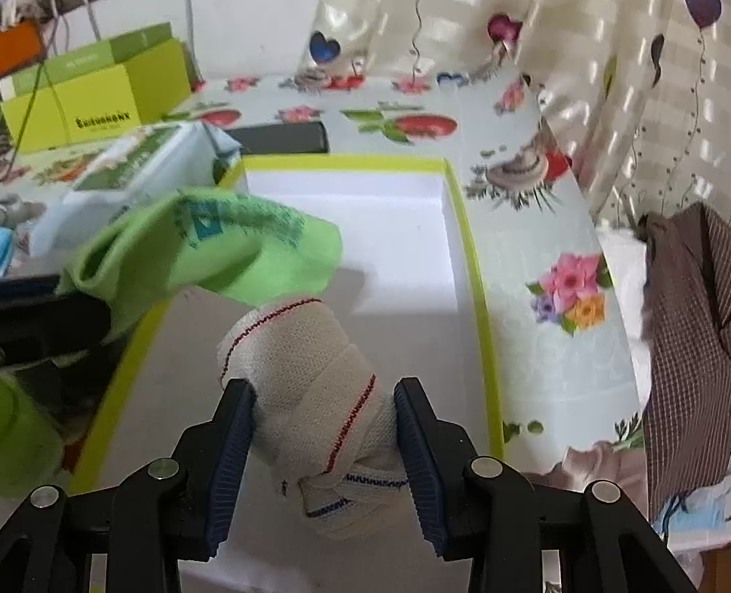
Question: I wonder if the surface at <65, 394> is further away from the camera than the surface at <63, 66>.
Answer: No

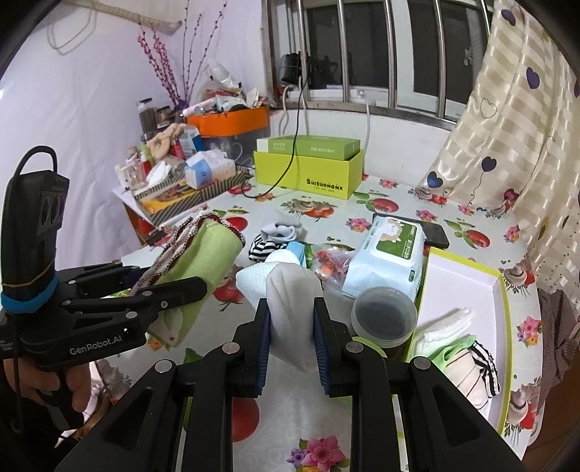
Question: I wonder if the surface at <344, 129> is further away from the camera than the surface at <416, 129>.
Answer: Yes

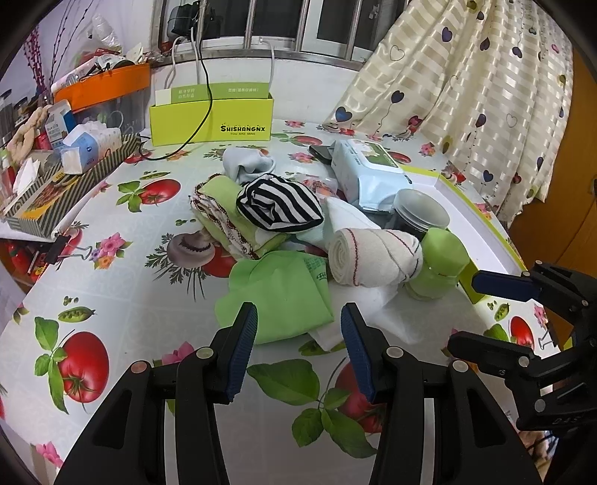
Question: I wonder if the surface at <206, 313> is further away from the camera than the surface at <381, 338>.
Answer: Yes

